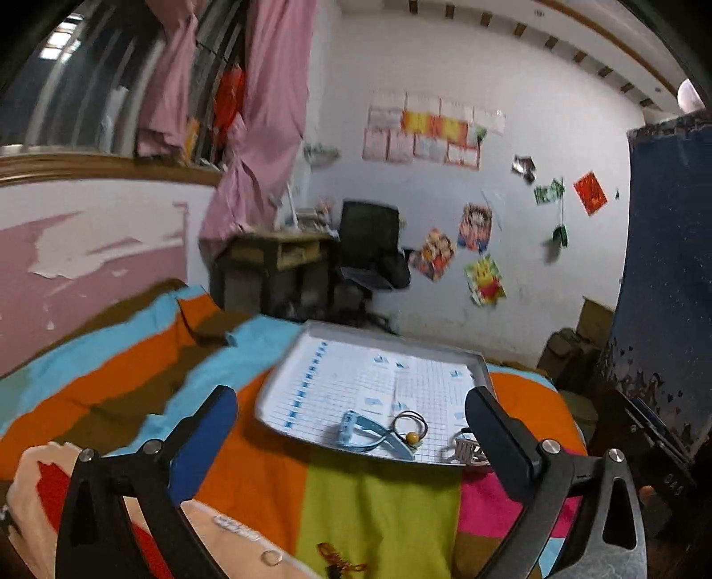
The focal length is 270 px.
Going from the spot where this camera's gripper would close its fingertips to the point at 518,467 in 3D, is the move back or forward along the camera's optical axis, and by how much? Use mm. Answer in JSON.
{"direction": "back", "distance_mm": 70}

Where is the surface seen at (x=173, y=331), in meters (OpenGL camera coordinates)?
(-0.571, -0.070, -0.737)

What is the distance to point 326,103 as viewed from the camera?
6.282ft

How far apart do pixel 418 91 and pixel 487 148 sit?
76.4 cm

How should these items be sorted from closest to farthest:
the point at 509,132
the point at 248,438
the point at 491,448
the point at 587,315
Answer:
the point at 491,448 < the point at 248,438 < the point at 587,315 < the point at 509,132

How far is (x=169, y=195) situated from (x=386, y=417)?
1.092m

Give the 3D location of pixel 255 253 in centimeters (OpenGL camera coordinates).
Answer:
(-42.6, 24.7, -113.8)

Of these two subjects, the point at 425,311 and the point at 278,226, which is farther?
the point at 425,311

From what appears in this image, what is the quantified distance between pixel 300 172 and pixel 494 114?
1733mm

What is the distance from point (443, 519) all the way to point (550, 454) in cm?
31.2

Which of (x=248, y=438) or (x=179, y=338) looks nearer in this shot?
(x=248, y=438)

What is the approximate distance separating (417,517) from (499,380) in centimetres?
33.9

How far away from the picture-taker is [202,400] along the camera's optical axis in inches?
16.23

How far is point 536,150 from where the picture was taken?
1.624 meters

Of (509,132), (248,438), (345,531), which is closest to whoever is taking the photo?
(345,531)

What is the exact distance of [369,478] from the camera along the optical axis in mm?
305

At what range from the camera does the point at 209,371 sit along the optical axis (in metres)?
0.487

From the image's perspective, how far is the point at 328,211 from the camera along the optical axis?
2.147m

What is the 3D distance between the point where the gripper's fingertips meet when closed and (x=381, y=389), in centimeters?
31.5

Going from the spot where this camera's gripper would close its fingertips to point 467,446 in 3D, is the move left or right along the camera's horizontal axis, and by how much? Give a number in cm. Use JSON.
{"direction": "right", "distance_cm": 15.6}

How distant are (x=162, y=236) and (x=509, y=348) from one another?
254.1cm

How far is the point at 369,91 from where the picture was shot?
5.943ft

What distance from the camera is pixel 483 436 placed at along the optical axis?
8.6 cm

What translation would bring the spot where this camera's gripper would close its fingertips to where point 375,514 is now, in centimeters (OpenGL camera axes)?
(2.9, -21.4, -13.4)

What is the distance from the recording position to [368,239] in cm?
189.8

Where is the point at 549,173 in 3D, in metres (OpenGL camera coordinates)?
(1.662, 1.153, -1.650)
